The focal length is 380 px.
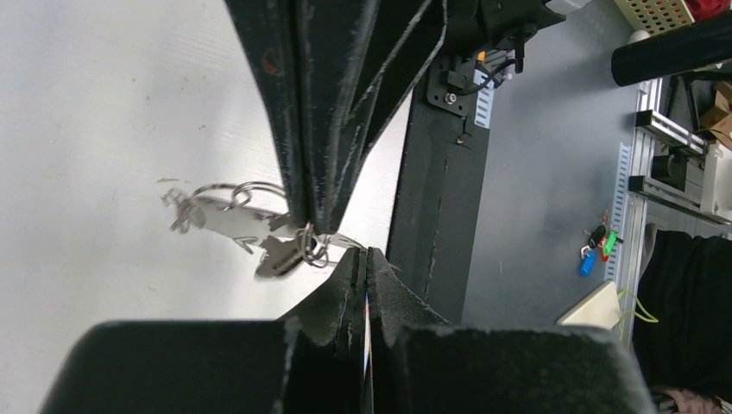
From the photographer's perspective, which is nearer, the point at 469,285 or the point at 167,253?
the point at 167,253

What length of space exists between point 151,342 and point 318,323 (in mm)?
46

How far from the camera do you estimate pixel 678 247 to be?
84.6 cm

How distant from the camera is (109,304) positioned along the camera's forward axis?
305mm

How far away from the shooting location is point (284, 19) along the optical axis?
0.255ft

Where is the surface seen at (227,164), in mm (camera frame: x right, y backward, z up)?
(-133, -347, 43)

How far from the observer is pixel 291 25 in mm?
79

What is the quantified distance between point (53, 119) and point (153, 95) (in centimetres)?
7.3

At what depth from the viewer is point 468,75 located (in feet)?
1.560

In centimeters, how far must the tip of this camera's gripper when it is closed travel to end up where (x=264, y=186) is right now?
24.1

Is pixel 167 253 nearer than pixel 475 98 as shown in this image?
Yes

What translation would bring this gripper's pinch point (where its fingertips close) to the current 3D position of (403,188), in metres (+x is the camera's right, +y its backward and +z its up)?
(0.040, -0.295, 0.044)

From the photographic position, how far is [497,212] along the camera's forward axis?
52.2 cm

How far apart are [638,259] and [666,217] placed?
19.2 centimetres

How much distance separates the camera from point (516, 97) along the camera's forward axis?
1.760 ft

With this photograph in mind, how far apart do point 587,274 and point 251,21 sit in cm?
69.7

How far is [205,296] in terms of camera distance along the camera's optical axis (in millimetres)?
341

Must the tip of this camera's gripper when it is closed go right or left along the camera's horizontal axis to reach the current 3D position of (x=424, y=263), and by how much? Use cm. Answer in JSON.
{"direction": "right", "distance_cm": 6.7}

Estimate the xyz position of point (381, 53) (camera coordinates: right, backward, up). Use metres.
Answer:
(0.003, -0.101, 0.043)

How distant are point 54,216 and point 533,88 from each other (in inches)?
23.09

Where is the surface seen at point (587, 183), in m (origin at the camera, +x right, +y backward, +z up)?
(0.365, -0.628, 0.046)

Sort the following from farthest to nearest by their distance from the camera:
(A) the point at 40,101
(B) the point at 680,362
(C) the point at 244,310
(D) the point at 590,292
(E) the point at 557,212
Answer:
1. (B) the point at 680,362
2. (D) the point at 590,292
3. (E) the point at 557,212
4. (C) the point at 244,310
5. (A) the point at 40,101

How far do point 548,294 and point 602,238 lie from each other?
165 millimetres

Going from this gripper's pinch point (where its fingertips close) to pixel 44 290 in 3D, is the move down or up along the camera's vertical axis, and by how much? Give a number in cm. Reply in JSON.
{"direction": "down", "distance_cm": 4.3}

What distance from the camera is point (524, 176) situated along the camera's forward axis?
1.798 ft

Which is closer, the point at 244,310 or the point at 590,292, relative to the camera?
the point at 244,310

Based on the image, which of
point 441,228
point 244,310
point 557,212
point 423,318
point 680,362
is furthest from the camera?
point 680,362
